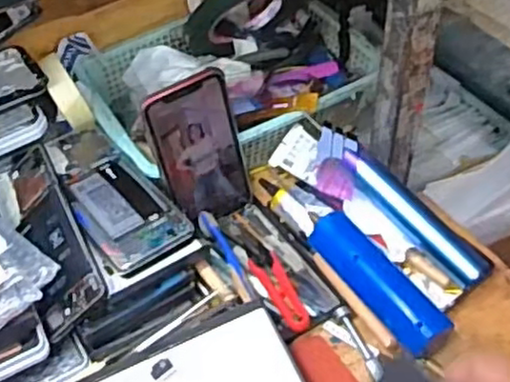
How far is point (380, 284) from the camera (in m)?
0.539
